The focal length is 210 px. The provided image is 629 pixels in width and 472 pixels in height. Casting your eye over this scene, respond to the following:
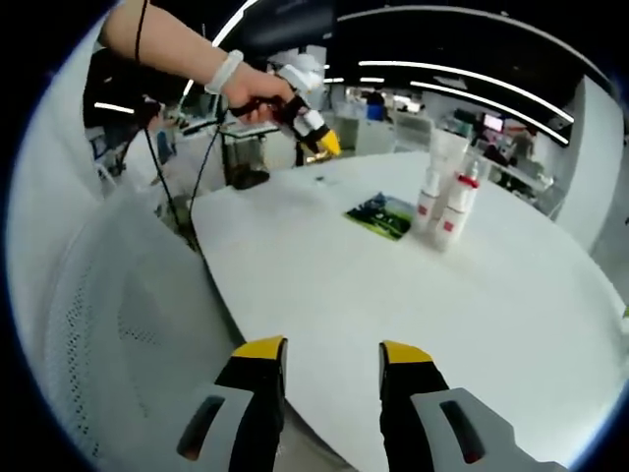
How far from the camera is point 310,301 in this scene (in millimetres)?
231

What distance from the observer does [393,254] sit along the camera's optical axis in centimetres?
30.2

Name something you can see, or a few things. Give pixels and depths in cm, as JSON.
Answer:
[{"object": "bottles", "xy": [453, 217], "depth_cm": 26.9}, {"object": "pouch", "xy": [381, 215], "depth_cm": 37.7}]

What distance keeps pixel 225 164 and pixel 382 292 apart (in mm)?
1643

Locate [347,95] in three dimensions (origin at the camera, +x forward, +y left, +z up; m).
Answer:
(4.037, -0.480, 3.606)

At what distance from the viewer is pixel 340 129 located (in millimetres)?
3168

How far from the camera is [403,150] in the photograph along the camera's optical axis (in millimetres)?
1813

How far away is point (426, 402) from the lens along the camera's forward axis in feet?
0.168

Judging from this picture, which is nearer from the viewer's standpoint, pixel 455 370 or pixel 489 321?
pixel 455 370

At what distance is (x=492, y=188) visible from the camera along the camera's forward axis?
68.9 cm

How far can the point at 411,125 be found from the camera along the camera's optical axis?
64.94 inches

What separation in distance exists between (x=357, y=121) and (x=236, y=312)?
11.951 ft

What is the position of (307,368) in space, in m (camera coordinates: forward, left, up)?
(0.169, 0.019, -0.113)

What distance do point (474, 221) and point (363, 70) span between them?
5250 millimetres

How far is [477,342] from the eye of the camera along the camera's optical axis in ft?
0.597

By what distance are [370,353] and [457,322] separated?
121 mm

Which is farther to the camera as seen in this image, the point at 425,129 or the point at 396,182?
the point at 425,129

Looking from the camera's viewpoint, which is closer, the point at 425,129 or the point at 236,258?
the point at 236,258
